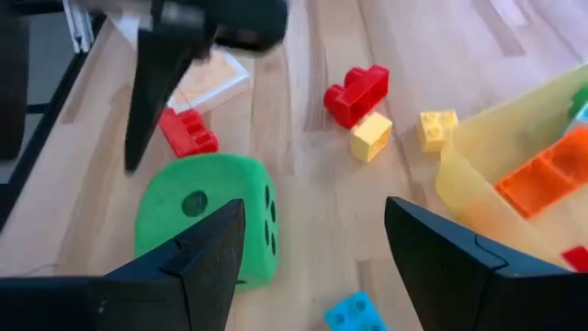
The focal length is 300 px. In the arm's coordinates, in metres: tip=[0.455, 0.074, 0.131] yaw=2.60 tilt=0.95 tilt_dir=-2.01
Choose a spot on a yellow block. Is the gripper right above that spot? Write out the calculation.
Yellow block: at (370, 132)
Where the gripper would land: (334, 290)
Gap right in the image ≈ 0.041 m
Gap up in the image ≈ 0.119 m
Image right, in the arm's axes = (cos(yaw), sin(yaw)) = (cos(2.60), sin(2.60)) = (-0.857, 0.516)
Image up, in the arm's axes = (-sin(yaw), cos(yaw)) = (-0.516, -0.857)
Move = gap right × image right + gap up × image up = 0.041 × (-0.857, 0.516) + 0.119 × (-0.516, -0.857) = (-0.097, -0.081) m
Goal = tip + move = (0.455, 0.074) + (-0.097, -0.081) = (0.358, -0.007) m
Distance to move = √((-0.097)² + (-0.081)²) = 0.126 m
Lined up (within 0.02 m)? 0.126 ≥ 0.02, so no
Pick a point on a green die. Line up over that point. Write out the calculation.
Green die: at (207, 179)
Where the gripper would land: (334, 290)
Gap right in the image ≈ -0.074 m
Gap up in the image ≈ 0.053 m
Image right, in the arm's axes = (cos(yaw), sin(yaw)) = (cos(2.60), sin(2.60)) = (-0.857, 0.516)
Image up, in the arm's axes = (-sin(yaw), cos(yaw)) = (-0.516, -0.857)
Move = gap right × image right + gap up × image up = -0.074 × (-0.857, 0.516) + 0.053 × (-0.516, -0.857) = (0.036, -0.084) m
Goal = tip + move = (0.455, 0.074) + (0.036, -0.084) = (0.491, -0.010) m
Distance to move = √(0.036² + (-0.084)²) = 0.091 m
Lined up already (within 0.02 m)? 0.091 ≥ 0.02, so no
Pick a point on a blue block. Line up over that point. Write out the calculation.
Blue block: at (354, 316)
Where the gripper would land: (334, 290)
Gap right in the image ≈ 0.012 m
Gap up in the image ≈ -0.021 m
Image right, in the arm's axes = (cos(yaw), sin(yaw)) = (cos(2.60), sin(2.60)) = (-0.857, 0.516)
Image up, in the arm's axes = (-sin(yaw), cos(yaw)) = (-0.516, -0.857)
Move = gap right × image right + gap up × image up = 0.012 × (-0.857, 0.516) + (-0.021) × (-0.516, -0.857) = (0.001, 0.024) m
Goal = tip + move = (0.455, 0.074) + (0.001, 0.024) = (0.456, 0.098) m
Distance to move = √(0.001² + 0.024²) = 0.024 m
Lined up already (within 0.02 m)? 0.024 ≥ 0.02, so no
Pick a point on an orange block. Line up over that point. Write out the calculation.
Orange block: at (552, 175)
Where the gripper would land: (334, 290)
Gap right in the image ≈ 0.158 m
Gap up in the image ≈ 0.062 m
Image right, in the arm's axes = (cos(yaw), sin(yaw)) = (cos(2.60), sin(2.60)) = (-0.857, 0.516)
Image up, in the arm's axes = (-sin(yaw), cos(yaw)) = (-0.516, -0.857)
Move = gap right × image right + gap up × image up = 0.158 × (-0.857, 0.516) + 0.062 × (-0.516, -0.857) = (-0.167, 0.028) m
Goal = tip + move = (0.455, 0.074) + (-0.167, 0.028) = (0.288, 0.102) m
Distance to move = √((-0.167)² + 0.028²) = 0.169 m
Lined up already (within 0.02 m)? 0.169 ≥ 0.02, so no
